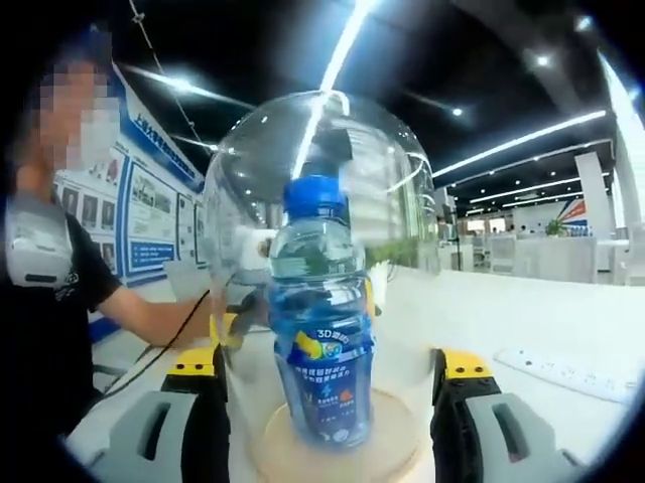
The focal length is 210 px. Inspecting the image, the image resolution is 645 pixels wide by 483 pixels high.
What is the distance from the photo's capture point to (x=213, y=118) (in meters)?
2.323

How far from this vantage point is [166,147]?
192.6cm

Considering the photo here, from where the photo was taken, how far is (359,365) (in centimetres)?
11.1

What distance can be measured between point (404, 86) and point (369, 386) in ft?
9.468

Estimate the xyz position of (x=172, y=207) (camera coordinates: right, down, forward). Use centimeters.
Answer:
(-216.8, -53.7, 230.8)

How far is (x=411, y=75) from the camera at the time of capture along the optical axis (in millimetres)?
1751

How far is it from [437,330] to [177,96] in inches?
125.29

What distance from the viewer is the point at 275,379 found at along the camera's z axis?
253 mm

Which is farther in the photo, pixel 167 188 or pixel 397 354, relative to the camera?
pixel 167 188

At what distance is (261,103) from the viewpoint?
88.00 inches

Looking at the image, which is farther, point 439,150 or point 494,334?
point 439,150

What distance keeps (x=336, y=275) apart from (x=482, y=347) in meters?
0.324

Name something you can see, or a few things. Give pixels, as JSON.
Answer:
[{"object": "dark shirt", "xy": [50, 302]}, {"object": "white table", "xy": [524, 312]}]

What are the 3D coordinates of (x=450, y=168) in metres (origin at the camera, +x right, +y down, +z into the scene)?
(2.449, -1.599, 3.645)

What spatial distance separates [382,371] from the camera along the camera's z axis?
0.260 meters

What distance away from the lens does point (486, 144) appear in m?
2.689

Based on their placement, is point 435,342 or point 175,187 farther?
point 175,187

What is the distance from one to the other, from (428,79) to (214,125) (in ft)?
9.916
